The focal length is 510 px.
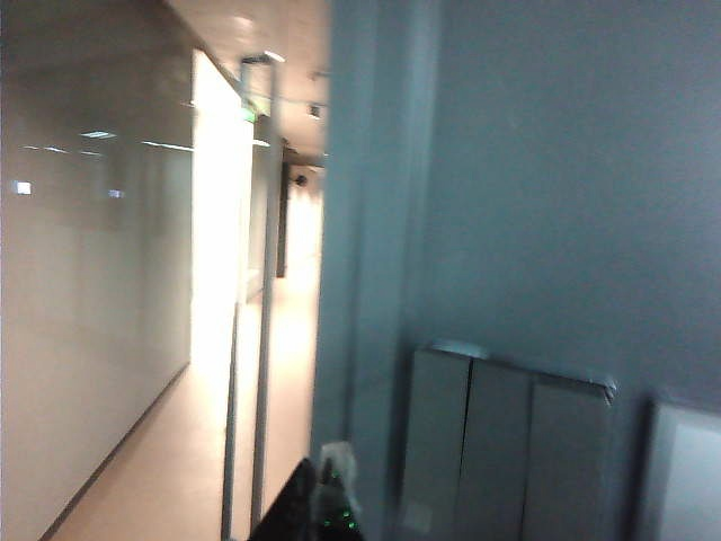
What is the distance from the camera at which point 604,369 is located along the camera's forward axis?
218 millimetres

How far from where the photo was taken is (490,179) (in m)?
0.236

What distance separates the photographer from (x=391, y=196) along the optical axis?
254 mm

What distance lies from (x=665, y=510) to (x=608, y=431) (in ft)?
0.114

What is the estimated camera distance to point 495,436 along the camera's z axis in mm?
231

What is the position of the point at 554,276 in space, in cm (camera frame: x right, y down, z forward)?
(8.2, 0.3, 22.3)

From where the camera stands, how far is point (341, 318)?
0.884ft

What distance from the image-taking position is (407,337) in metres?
0.257

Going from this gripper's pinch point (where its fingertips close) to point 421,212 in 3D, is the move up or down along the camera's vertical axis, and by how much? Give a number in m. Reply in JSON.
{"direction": "up", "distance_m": 0.065}

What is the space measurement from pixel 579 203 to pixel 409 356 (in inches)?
4.20

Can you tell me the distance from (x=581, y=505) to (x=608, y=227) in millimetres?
117

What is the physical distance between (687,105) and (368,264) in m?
0.150

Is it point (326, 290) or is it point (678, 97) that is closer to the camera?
point (678, 97)

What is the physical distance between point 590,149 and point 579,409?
108 millimetres

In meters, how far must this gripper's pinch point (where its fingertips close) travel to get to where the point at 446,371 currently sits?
0.151

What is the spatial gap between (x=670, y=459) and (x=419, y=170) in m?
0.162

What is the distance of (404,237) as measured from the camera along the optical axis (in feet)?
0.828

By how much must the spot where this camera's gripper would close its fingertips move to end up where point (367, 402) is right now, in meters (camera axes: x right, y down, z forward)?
(0.009, 0.032, 0.169)

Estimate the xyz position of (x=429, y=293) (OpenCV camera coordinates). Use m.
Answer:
(0.031, 0.012, 0.251)

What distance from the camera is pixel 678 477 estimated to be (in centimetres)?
19.9

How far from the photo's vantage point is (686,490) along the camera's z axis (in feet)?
0.650

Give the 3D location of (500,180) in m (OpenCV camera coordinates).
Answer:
(0.061, -0.040, 0.233)
